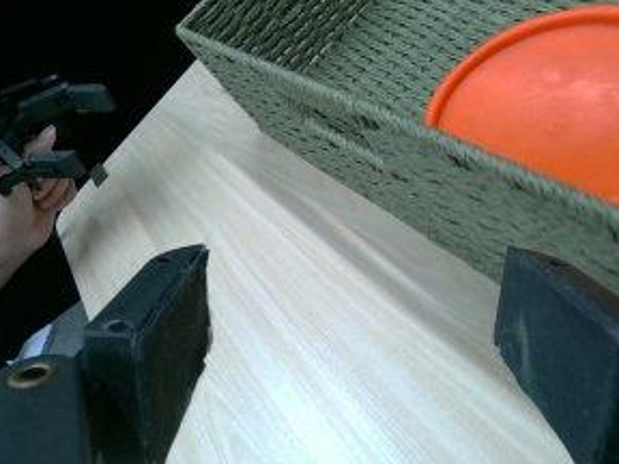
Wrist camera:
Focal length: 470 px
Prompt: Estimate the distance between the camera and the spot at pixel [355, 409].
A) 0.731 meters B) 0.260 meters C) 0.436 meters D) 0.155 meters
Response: B

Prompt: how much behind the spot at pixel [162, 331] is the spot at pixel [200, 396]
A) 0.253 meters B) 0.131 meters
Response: A

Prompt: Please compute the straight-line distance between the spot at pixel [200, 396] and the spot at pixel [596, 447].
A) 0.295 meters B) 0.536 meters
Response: A

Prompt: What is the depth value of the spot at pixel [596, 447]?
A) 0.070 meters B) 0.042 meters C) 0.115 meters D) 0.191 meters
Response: A

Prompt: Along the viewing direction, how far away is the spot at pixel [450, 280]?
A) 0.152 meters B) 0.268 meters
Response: B

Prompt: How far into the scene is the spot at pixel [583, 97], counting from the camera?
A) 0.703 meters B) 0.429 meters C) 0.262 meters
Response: C

